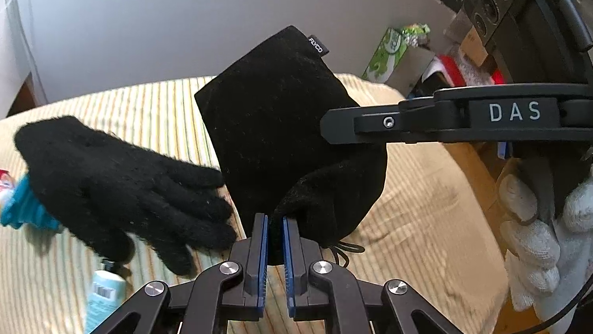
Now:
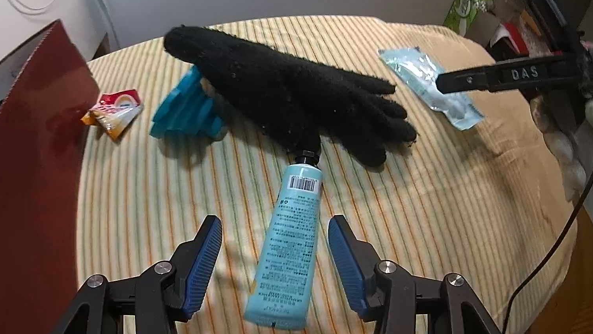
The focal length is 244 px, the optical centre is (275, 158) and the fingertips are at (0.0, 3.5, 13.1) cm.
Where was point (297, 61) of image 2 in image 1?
[99, 171]
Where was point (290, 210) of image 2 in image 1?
[94, 311]
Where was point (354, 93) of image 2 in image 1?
[147, 204]
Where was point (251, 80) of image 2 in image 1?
[57, 196]
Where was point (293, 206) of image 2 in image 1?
[96, 308]
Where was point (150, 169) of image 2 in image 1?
[19, 251]
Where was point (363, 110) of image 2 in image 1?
[159, 222]
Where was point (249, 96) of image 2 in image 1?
[58, 210]
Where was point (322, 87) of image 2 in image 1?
[114, 199]
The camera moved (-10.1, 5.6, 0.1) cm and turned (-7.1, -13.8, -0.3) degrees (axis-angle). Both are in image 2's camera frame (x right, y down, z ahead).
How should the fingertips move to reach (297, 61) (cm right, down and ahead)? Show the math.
Same point in image 1: (99, 171)
Lens distortion: too large to triangulate
Depth: about 16.0 cm
Right of the camera: about 1.5 cm
Down from the camera: about -6.7 cm
From the fingertips = (right, down, depth) - fingertips = (1.5, -6.7, 16.0) - (0.0, 3.5, 13.1) = (1.5, -10.2, 2.9) cm
Between the fingers? no
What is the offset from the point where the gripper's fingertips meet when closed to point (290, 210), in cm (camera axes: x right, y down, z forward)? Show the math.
Same point in image 1: (94, 311)
Lens distortion: too large to triangulate
Depth: about 14.1 cm
Right of the camera = (x - centre x) * depth / focal length = (290 - 275) * 14.1 / 244 = 0.9 cm
Down from the camera = (y - centre y) * depth / focal length = (210 - 158) * 14.1 / 244 = 3.0 cm
From the fingertips = (right, down, depth) - fingertips = (0.9, 3.0, 14.1) - (0.0, 3.5, 13.1) = (0.9, -0.5, 1.0) cm
Between the fingers? maybe
